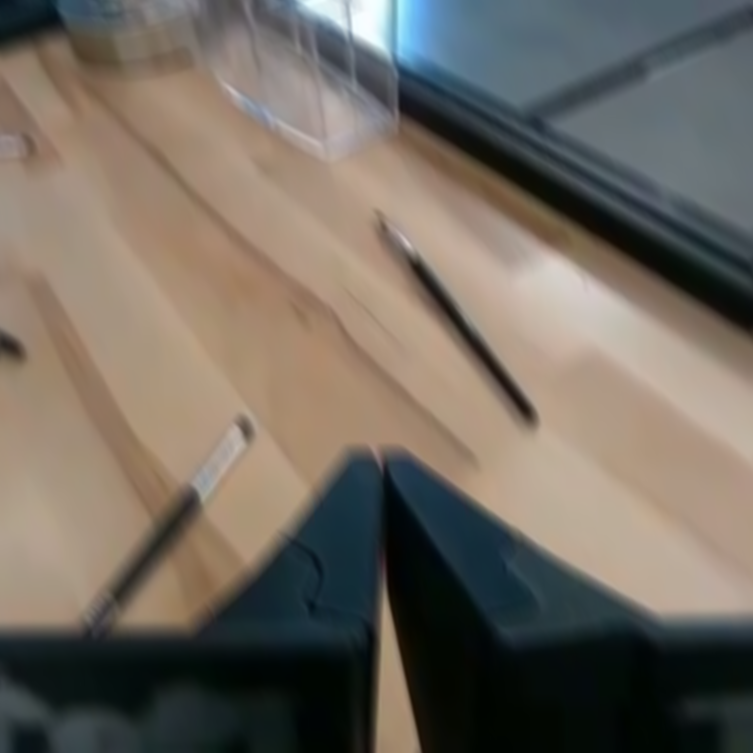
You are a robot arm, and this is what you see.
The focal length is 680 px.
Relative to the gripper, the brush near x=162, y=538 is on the left.
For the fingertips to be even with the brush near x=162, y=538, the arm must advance 0.11 m.
